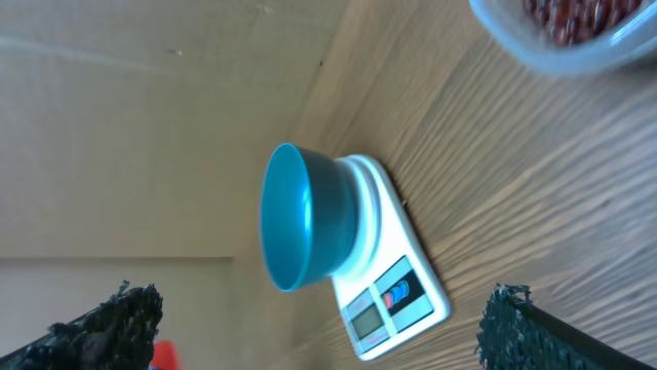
Which object is farther from the gripper's fingertips in 3D space, the blue bowl at x=313, y=237 or the white scale at x=393, y=303? Answer: The white scale.
To be placed on the display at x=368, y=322, does the blue bowl at x=313, y=237 have to go down or up in the frame? Answer: Down.
Keeping the gripper still, would the display need to go left to be in line with it? (Y/N) Answer: Y.
